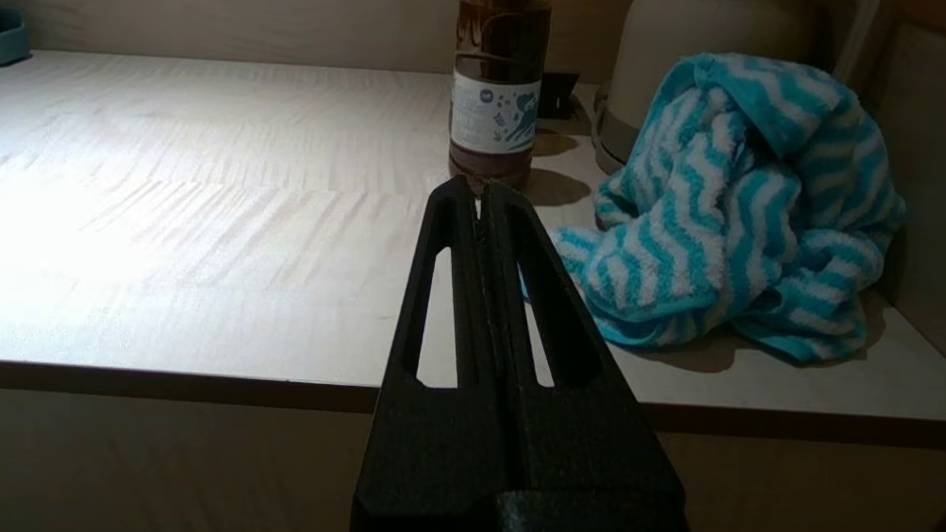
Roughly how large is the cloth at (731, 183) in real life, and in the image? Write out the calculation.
Real size ≈ 16.0 cm
Edge pixels: (718, 325), (743, 55)
Size in pixels = √((743 − 718)² + (325 − 55)²) = 271 px
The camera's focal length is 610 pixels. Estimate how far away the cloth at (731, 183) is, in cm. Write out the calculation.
Depth = focal length × real size ÷ size in pixels = 610 × 16.0 ÷ 271 = 36.0 cm
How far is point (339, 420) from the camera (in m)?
0.308
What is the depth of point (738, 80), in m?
0.348
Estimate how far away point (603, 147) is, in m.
0.537
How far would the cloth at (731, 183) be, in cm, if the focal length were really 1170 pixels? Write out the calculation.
Depth = focal length × real size ÷ size in pixels = 1170 × 16.0 ÷ 271 = 69.1 cm
